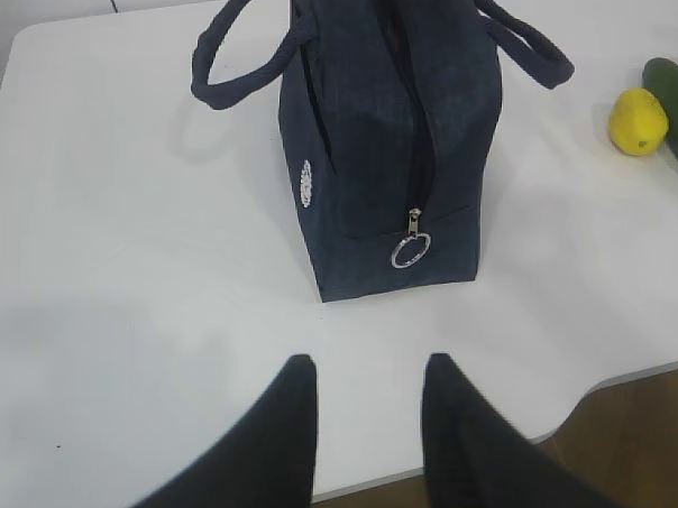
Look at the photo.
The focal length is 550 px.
**Question:** Say the move that gets the fingers lined up with the lunch bag located at (x=387, y=144). Roughly is fine.
**Answer:** 0.01m to the right, 0.02m up

**Question:** Determine the axial distance between the fingertips and the lunch bag located at (x=387, y=144). Roughly is fine.
**Answer:** 0.20m

